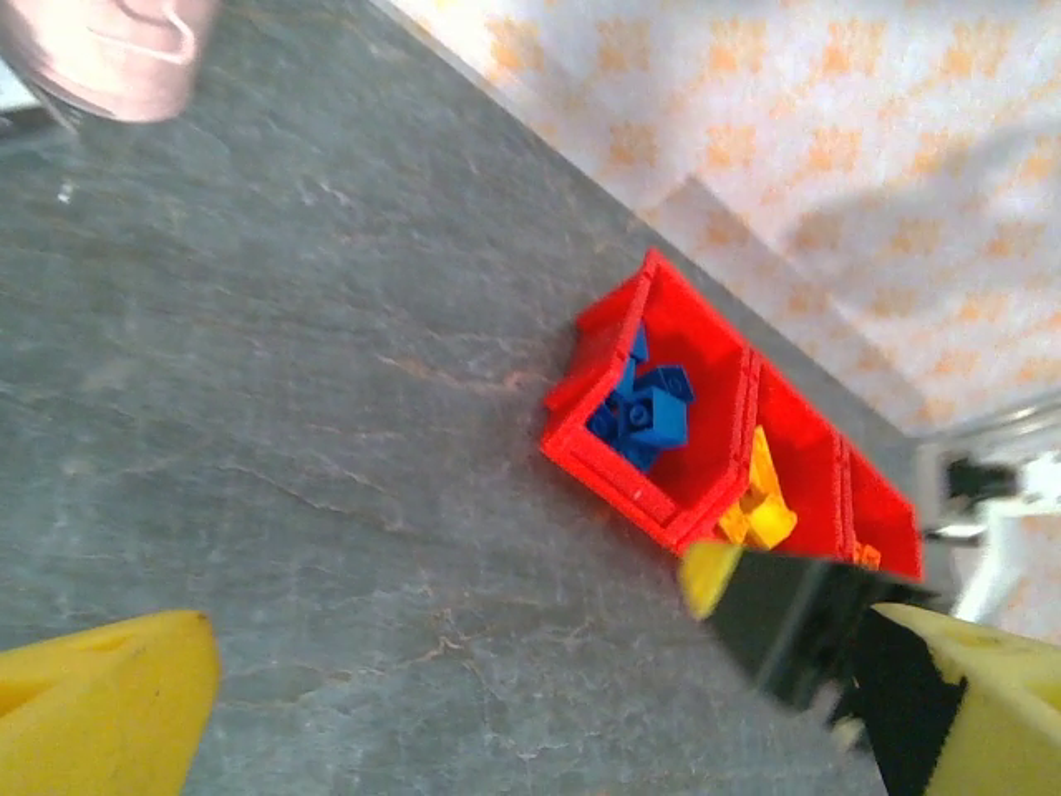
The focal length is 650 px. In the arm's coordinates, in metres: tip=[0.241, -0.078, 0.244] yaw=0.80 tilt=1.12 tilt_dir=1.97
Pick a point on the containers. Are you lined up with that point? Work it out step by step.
Containers: pixel (614, 491)
Where the gripper would land, going straight down: (158, 724)
Error right in the image: about 0.229 m
Error up in the image: about 0.144 m
Image right, in the arm's axes = (cos(yaw), sin(yaw)) = (cos(0.80), sin(0.80)) = (0.697, 0.717)
Image up, in the arm's axes = (-sin(yaw), cos(yaw)) = (-0.717, 0.697)
Move = error right * image right + error up * image up = 0.229 * (0.697, 0.717) + 0.144 * (-0.717, 0.697) = (0.056, 0.265) m
Target = tip + move = (0.241, -0.078) + (0.056, 0.265) = (0.297, 0.187) m
Length of the move = sqrt(0.056^2 + 0.265^2) = 0.271 m
Lined up (within 0.02 m)? 0.271 >= 0.02, so no
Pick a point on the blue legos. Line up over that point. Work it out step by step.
Blue legos: pixel (644, 415)
Where the gripper would land, going straight down: (158, 724)
Error right in the image: about 0.245 m
Error up in the image: about 0.199 m
Image right, in the arm's axes = (cos(yaw), sin(yaw)) = (cos(0.80), sin(0.80)) = (0.697, 0.717)
Image up, in the arm's axes = (-sin(yaw), cos(yaw)) = (-0.717, 0.697)
Move = error right * image right + error up * image up = 0.245 * (0.697, 0.717) + 0.199 * (-0.717, 0.697) = (0.028, 0.314) m
Target = tip + move = (0.241, -0.078) + (0.028, 0.314) = (0.269, 0.236) m
Length of the move = sqrt(0.028^2 + 0.314^2) = 0.315 m
Already lined up (within 0.02 m)? 0.315 >= 0.02, so no
